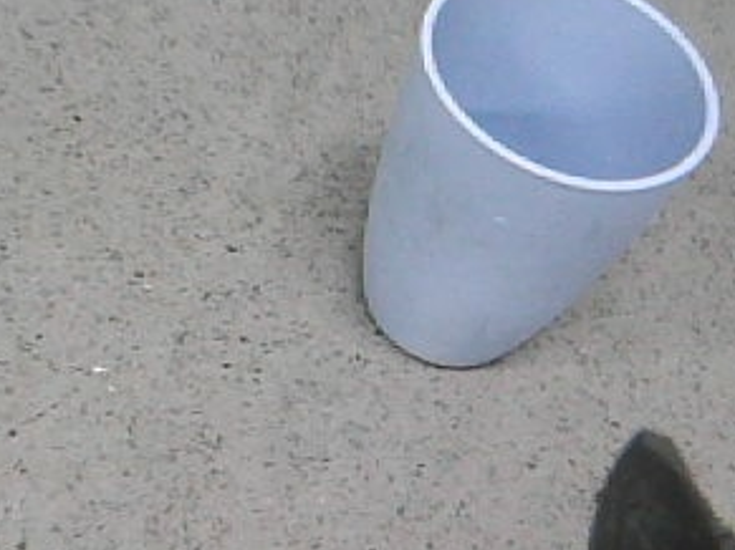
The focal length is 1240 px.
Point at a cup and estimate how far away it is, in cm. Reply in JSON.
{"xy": [556, 107], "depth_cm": 36.4}
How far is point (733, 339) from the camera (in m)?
0.412
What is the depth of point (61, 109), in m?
0.414
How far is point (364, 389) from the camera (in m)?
0.374
